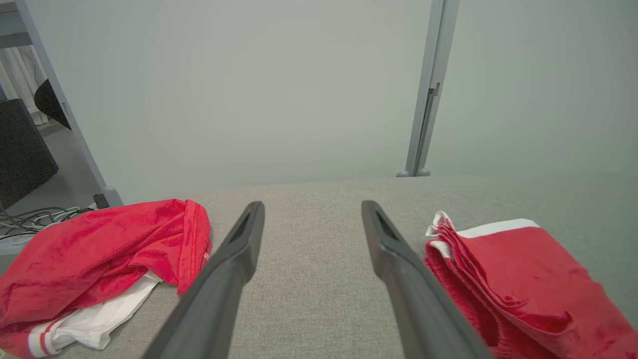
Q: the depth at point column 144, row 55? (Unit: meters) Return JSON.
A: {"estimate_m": 0.591}
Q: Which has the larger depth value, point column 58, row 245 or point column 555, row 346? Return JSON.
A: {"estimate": "point column 58, row 245"}
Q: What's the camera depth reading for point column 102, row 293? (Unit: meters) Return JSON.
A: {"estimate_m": 0.239}
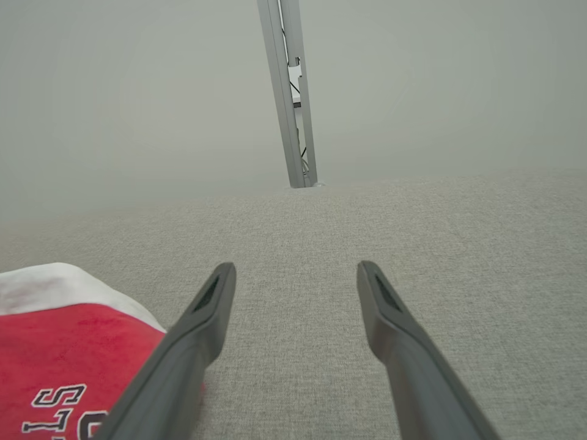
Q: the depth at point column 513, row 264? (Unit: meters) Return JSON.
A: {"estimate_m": 0.223}
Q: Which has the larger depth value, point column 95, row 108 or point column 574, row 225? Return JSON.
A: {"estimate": "point column 95, row 108"}
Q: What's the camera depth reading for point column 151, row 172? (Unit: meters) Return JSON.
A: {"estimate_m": 0.740}
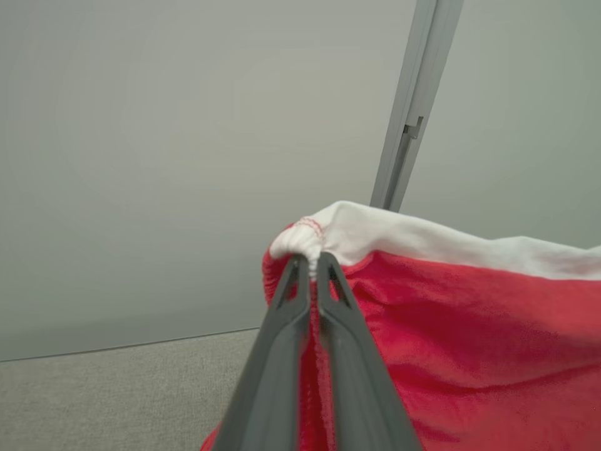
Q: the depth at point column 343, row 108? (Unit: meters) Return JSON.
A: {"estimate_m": 0.438}
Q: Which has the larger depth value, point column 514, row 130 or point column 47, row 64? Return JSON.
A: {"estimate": "point column 514, row 130"}
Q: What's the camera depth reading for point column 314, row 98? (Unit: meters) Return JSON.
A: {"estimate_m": 0.420}
